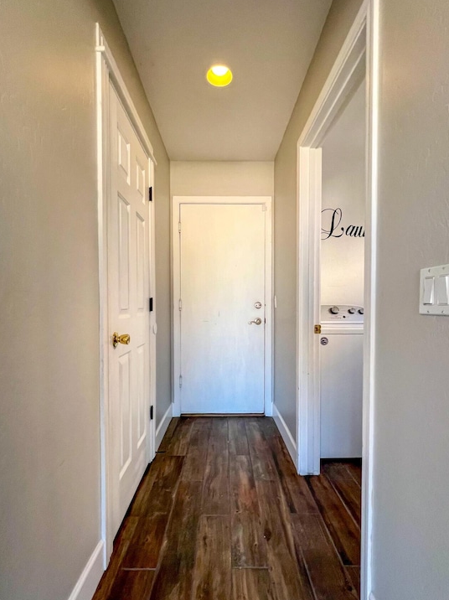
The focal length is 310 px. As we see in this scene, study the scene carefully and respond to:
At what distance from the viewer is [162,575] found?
1.15 meters

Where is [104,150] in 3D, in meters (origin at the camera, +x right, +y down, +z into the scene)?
(-0.49, -0.61, 1.29)

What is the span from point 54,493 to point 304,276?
161cm

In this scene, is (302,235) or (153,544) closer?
(153,544)

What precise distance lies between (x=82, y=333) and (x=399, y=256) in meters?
1.03

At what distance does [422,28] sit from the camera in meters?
0.77

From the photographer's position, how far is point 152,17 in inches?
59.2

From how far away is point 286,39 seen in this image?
5.30ft

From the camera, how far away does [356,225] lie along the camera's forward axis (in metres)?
2.48

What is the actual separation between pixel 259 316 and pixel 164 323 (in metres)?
0.88

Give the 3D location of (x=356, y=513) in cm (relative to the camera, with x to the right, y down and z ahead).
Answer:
(66, 107, 150)

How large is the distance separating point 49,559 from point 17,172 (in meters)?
1.02

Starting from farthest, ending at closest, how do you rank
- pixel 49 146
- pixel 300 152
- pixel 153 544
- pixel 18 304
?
pixel 300 152
pixel 153 544
pixel 49 146
pixel 18 304

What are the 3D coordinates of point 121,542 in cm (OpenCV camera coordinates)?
(-45, 107, 132)

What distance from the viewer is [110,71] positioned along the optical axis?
1370 millimetres

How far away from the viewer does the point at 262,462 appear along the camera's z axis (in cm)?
200

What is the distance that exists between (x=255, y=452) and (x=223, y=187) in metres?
2.27

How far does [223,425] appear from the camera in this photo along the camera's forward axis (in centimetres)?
265

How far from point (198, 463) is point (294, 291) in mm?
1313

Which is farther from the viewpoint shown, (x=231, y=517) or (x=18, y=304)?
(x=231, y=517)

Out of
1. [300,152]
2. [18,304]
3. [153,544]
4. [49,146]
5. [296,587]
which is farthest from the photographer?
[300,152]

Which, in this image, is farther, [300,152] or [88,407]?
[300,152]

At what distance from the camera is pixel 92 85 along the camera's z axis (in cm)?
121
